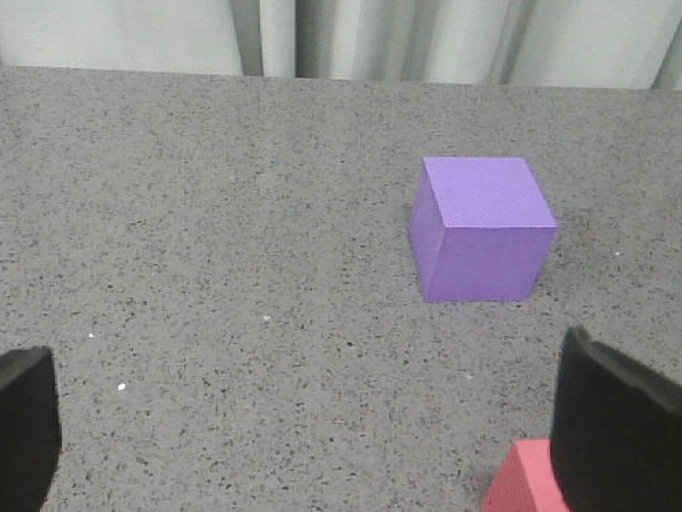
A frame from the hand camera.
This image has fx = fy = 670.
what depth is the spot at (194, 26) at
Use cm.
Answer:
Approx. 52.6 cm.
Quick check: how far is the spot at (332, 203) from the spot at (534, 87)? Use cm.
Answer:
Approx. 23.8 cm.
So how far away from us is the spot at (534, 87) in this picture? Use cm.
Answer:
Approx. 58.1 cm.
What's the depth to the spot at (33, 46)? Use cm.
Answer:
Approx. 53.2 cm.
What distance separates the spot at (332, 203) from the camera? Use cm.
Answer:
Approx. 45.2 cm.
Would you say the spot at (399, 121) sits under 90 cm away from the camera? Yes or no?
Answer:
Yes.
